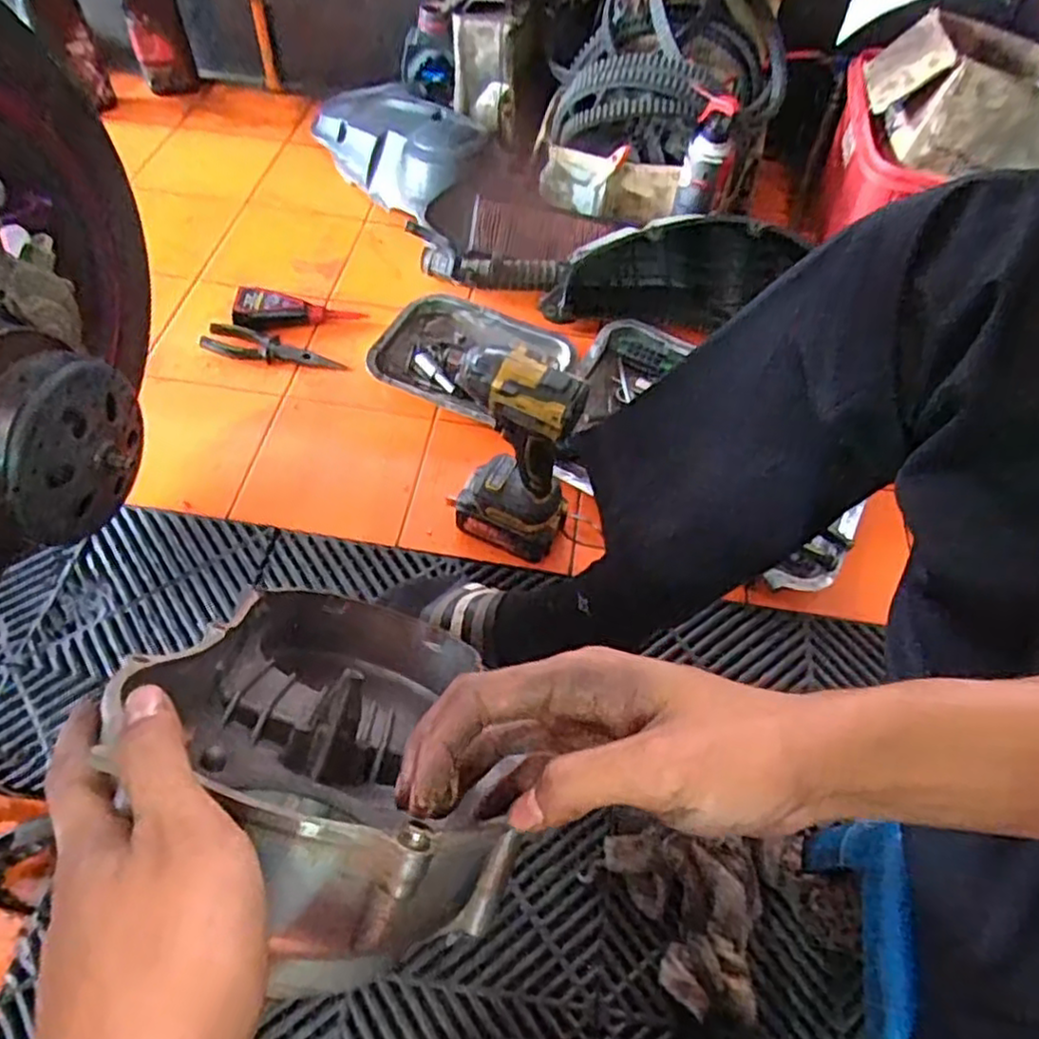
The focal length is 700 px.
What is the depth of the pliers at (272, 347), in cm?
95.9
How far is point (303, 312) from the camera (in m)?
0.976
